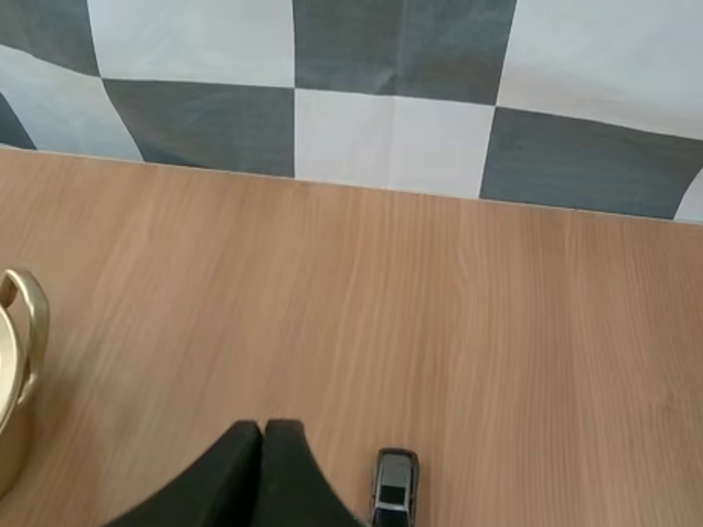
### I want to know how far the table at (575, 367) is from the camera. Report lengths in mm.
Approx. 402 mm

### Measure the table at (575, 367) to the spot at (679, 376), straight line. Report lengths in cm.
Approx. 6.8 cm

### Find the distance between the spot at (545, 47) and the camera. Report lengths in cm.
Approx. 40.7 cm

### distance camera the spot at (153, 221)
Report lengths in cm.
Approx. 48.2 cm

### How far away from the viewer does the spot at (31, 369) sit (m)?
Approx. 0.339 m

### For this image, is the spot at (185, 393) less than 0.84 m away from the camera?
Yes

